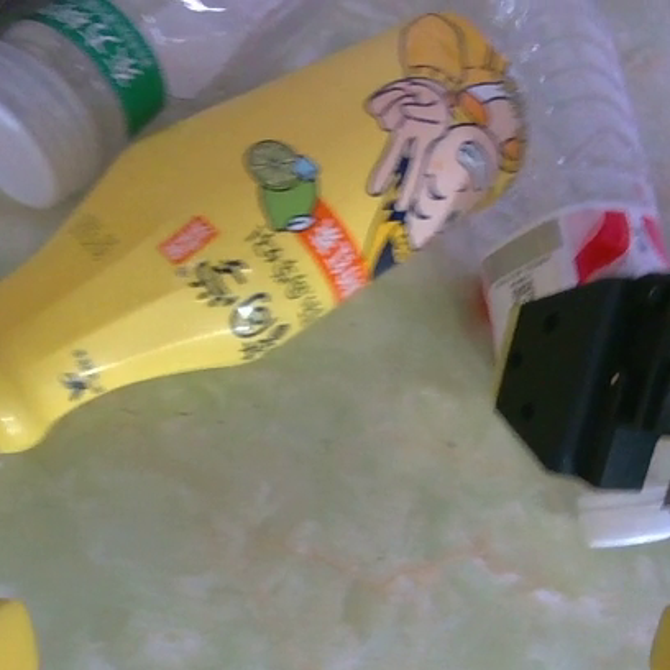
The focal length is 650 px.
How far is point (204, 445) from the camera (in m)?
0.206
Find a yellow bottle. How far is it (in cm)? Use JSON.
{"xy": [237, 279], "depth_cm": 16.0}
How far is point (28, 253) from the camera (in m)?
0.196
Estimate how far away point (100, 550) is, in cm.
18.5
